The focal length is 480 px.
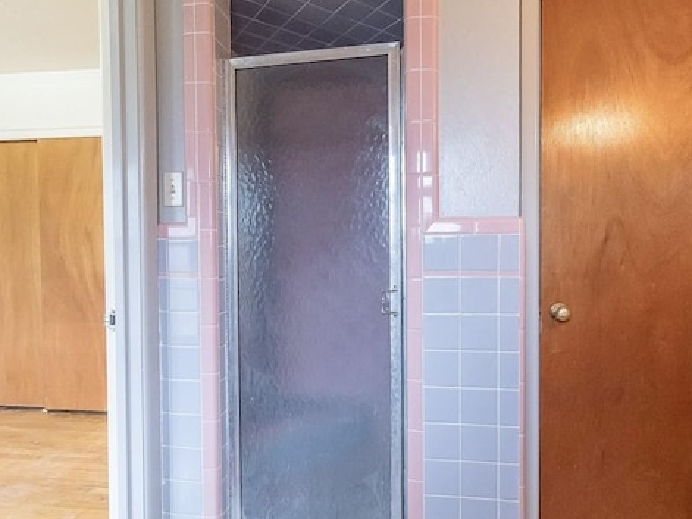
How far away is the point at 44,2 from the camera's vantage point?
93.2 inches

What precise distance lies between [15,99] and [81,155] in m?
0.56

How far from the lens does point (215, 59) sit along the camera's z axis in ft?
5.15

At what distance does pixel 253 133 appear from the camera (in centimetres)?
162

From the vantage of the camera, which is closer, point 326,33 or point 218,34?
point 218,34

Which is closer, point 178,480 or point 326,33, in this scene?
point 178,480

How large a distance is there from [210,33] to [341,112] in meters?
0.47

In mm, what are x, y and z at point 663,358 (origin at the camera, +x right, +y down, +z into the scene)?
(998, 310, 1432)

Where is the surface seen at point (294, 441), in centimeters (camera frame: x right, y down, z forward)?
(-17, 61, 162)

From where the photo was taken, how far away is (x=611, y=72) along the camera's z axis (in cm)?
145

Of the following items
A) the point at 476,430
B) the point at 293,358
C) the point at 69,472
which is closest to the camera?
the point at 476,430

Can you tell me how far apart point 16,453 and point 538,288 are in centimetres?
284

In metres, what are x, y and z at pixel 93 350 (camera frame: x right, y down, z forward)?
(-1.66, 0.61, 3.30)

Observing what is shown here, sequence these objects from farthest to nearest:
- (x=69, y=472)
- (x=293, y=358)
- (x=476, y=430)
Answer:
1. (x=69, y=472)
2. (x=293, y=358)
3. (x=476, y=430)

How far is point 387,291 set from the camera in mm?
1512

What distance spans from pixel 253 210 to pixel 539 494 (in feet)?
4.32

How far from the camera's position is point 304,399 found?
1.60m

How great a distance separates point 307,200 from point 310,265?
211 mm

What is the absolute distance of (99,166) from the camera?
3.25 meters

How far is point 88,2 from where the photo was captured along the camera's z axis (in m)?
2.38

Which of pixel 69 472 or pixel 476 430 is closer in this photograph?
pixel 476 430

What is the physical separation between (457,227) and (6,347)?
11.1 ft

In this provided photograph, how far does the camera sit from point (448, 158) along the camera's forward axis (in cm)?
138
